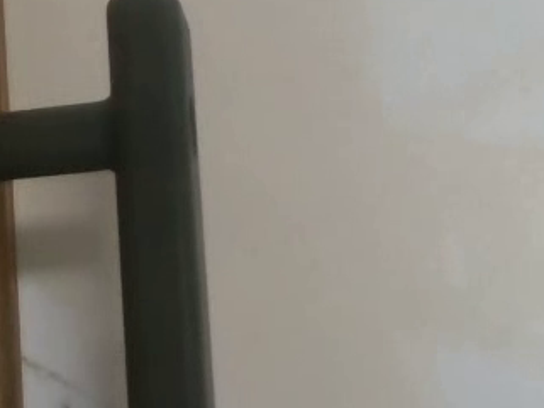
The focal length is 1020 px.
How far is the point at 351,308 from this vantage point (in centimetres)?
24.9

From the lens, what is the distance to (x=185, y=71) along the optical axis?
0.192m

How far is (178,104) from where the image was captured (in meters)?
0.189

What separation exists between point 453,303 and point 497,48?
0.063 m

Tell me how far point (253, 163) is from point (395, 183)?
35 millimetres

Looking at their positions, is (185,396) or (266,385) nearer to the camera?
(185,396)

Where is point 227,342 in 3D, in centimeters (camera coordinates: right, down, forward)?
(-1.1, 3.4, 25.0)

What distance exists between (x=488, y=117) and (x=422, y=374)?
0.064 m

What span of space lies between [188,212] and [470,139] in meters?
0.095

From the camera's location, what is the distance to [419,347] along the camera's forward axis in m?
0.246

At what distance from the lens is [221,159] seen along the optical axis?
0.848 ft

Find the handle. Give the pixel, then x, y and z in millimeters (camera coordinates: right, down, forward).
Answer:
[161, 288], at (-19, 15, 178)

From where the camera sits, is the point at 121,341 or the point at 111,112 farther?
the point at 121,341

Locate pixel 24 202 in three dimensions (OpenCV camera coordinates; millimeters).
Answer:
(-64, -1, 261)

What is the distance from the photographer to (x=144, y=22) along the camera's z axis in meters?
0.191

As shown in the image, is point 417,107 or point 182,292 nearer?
point 182,292

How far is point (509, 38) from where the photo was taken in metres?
0.258

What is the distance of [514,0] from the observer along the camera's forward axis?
0.259m
